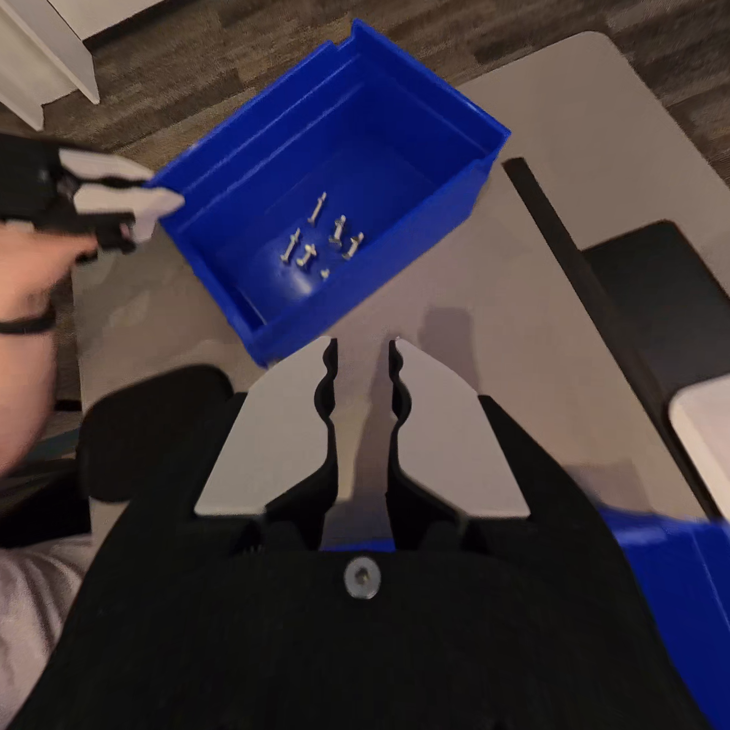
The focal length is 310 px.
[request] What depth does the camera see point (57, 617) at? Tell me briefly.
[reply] Its depth is about 334 millimetres.
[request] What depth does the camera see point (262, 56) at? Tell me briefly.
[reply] Its depth is about 1518 millimetres.
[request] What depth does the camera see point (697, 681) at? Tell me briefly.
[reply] Its depth is about 211 millimetres.
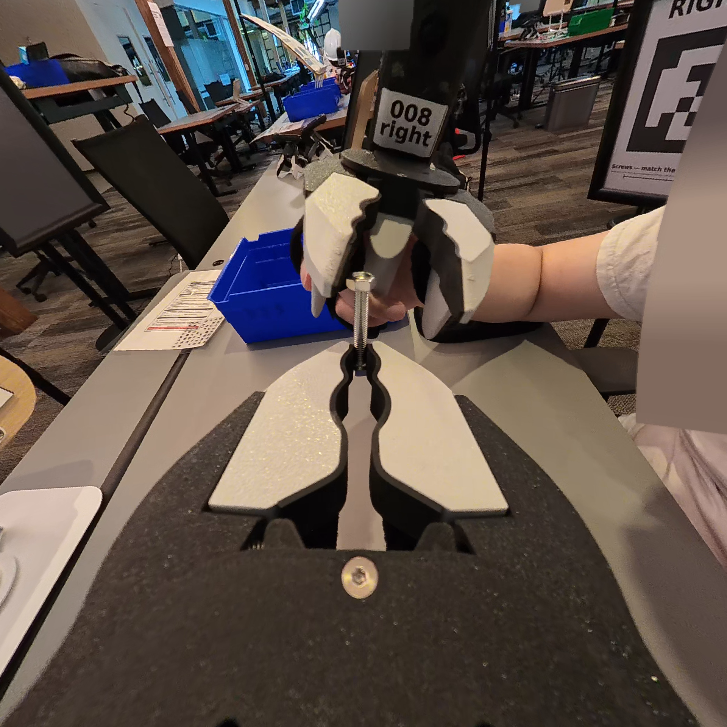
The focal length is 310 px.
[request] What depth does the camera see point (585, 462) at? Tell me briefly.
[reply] Its depth is about 300 millimetres.
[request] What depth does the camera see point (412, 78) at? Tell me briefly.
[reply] Its depth is about 164 millimetres.
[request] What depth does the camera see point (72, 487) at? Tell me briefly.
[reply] Its depth is about 373 millimetres.
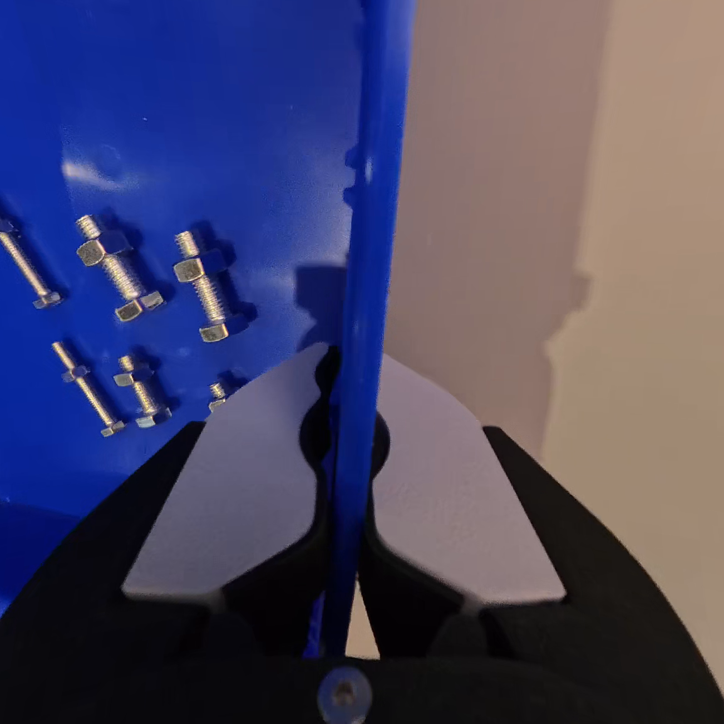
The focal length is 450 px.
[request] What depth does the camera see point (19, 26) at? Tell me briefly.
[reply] Its depth is about 148 millimetres.
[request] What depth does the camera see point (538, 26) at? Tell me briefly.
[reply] Its depth is about 131 millimetres.
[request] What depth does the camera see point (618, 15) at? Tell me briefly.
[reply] Its depth is about 127 millimetres.
